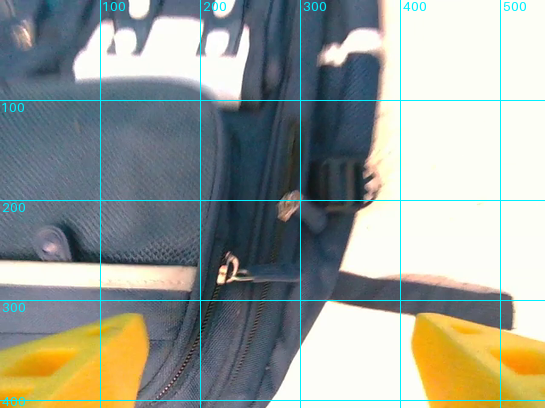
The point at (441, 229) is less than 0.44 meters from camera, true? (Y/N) Y
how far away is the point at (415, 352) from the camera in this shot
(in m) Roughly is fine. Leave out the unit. 0.09
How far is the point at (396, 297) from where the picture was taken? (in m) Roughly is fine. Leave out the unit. 0.24
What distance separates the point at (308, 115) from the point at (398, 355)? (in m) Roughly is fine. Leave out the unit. 0.18
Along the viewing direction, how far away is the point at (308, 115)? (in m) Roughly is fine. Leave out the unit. 0.20
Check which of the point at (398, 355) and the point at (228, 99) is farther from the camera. point at (398, 355)
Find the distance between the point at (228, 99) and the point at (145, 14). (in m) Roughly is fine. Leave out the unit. 0.09
